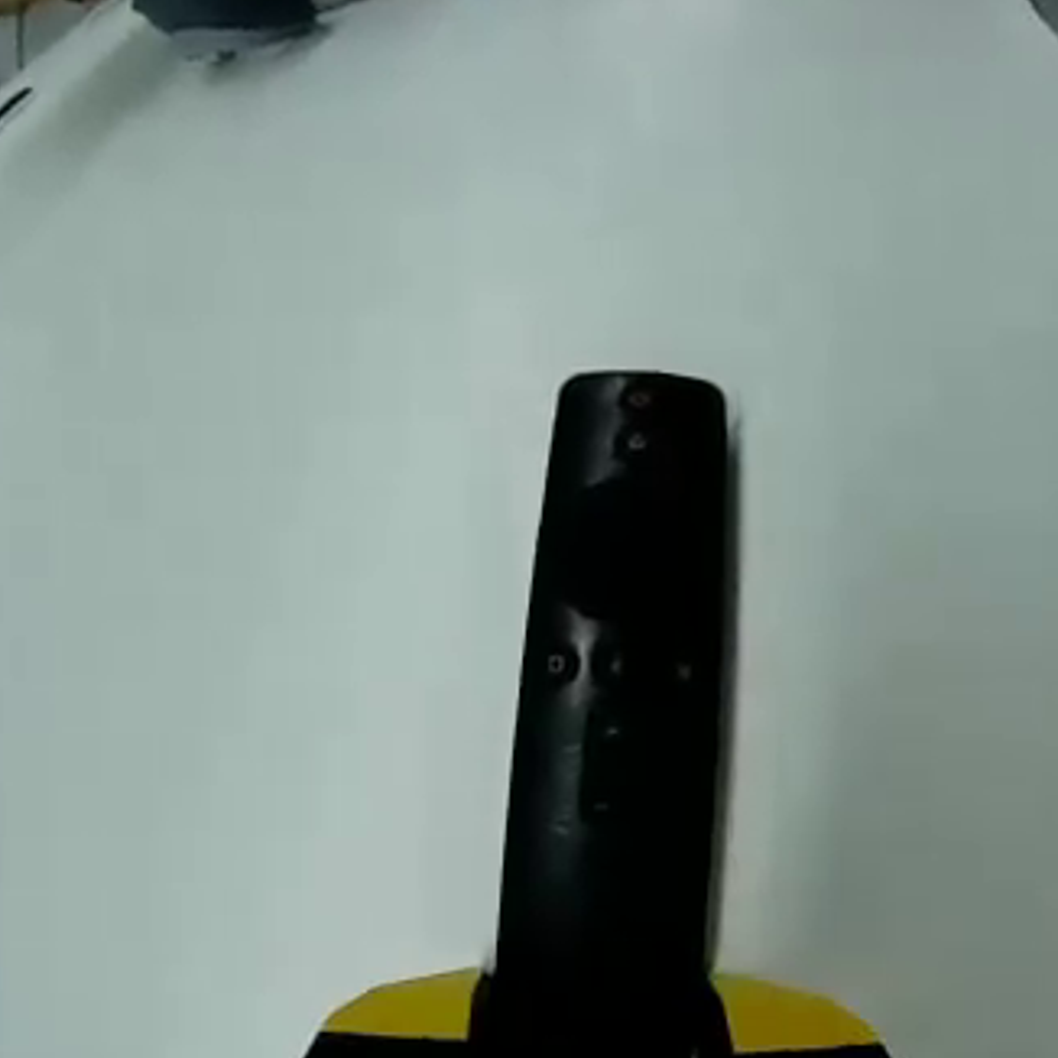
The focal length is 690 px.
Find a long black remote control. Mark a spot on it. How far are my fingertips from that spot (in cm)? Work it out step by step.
Where the fingertips would meet: at (597, 896), depth ~ 12.4 cm
Long black remote control: at (621, 725), depth ~ 11.7 cm
Ahead = object depth - fingertip depth = 11.7 - 12.4 = -0.7 cm
Right of the fingertips ~ 0.4 cm
Down from the fingertips ~ -3.4 cm
Distance = sqrt(ahead**2 + right**2 + down**2) = sqrt((-0.7)**2 + 0.4**2 + (-3.4)**2) = 3.5 cm
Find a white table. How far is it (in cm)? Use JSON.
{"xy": [186, 446], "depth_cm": 16.6}
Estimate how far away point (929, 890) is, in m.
0.127
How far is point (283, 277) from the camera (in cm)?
18.2
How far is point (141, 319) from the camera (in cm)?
18.3
